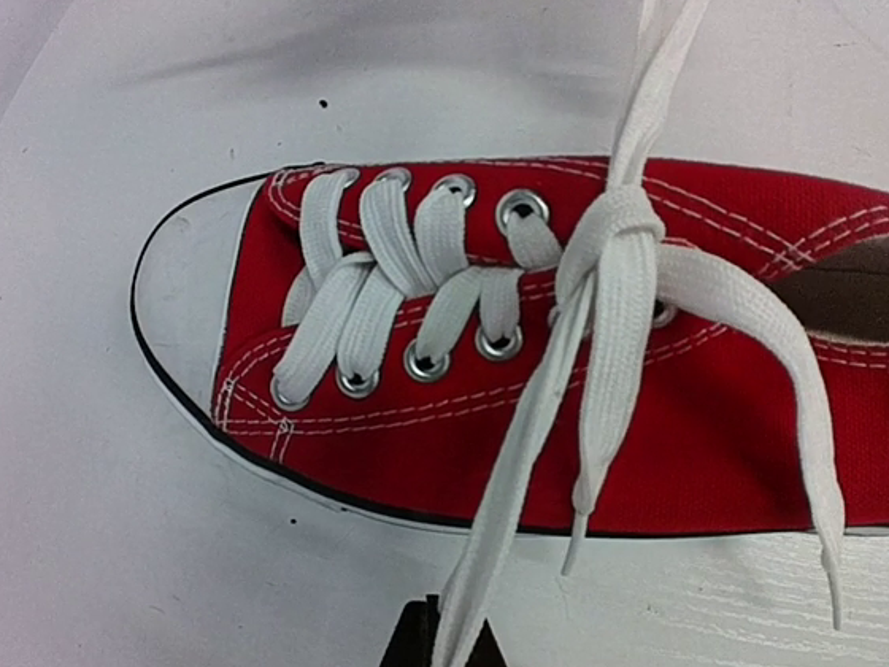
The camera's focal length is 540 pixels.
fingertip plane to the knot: 13 millimeters
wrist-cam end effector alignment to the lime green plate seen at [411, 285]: Lime green plate not found
